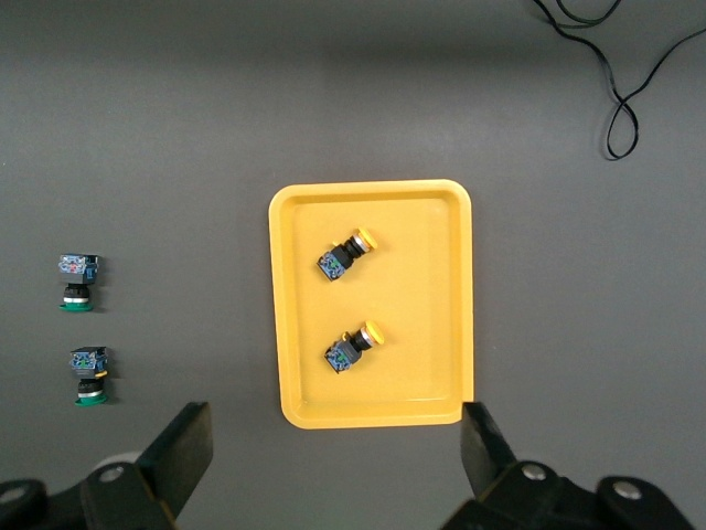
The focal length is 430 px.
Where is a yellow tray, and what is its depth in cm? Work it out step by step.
Position in the image: (410, 286)
Endpoints: (369, 182), (377, 426)
Size in the image = √((377 − 369)² + (426 − 182)²) = 244 px
Real size ≈ 33.2 cm
Depth = focal length × real size / size in the image = 430 × 33.2 / 244 = 58.5 cm
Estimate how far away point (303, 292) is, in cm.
59.9
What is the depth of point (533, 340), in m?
0.604
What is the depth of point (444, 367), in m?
0.609
